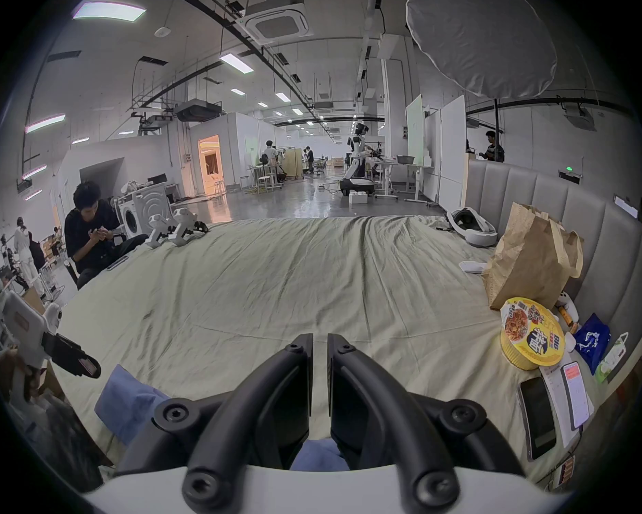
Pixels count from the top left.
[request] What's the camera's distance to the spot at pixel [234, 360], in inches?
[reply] 11.4 inches
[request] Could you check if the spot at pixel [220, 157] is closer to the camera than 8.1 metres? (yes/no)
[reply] Yes
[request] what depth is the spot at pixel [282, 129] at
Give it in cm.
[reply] 604.8 centimetres
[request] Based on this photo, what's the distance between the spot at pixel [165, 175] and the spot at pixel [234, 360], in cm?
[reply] 783.4 centimetres
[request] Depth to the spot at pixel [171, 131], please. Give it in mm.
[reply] 4666 millimetres
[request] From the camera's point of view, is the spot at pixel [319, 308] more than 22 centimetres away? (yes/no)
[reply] Yes
